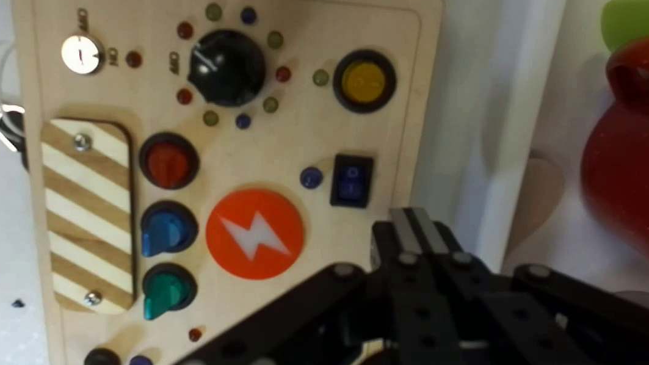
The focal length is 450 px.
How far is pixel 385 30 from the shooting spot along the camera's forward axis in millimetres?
159

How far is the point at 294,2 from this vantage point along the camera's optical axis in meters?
0.155

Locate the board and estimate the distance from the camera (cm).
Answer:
(262, 153), 17.2 cm

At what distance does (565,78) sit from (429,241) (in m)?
0.107

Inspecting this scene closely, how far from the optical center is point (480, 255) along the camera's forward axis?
190 millimetres

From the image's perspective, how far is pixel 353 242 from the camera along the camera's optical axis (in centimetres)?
18.4

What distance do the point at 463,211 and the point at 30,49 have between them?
7.26 inches

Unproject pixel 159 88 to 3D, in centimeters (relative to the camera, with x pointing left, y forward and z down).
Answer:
(6.0, 16.4, -3.4)

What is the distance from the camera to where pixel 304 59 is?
162 millimetres

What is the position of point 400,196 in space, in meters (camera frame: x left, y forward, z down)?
(-0.030, 0.179, 0.006)

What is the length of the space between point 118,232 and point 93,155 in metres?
0.032

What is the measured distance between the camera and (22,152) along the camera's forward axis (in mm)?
197

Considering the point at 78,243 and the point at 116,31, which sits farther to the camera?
the point at 78,243

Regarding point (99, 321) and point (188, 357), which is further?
point (99, 321)

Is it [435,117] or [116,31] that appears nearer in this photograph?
[116,31]

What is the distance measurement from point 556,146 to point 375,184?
91 millimetres

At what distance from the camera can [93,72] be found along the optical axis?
0.162 m

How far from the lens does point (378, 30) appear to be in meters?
0.159
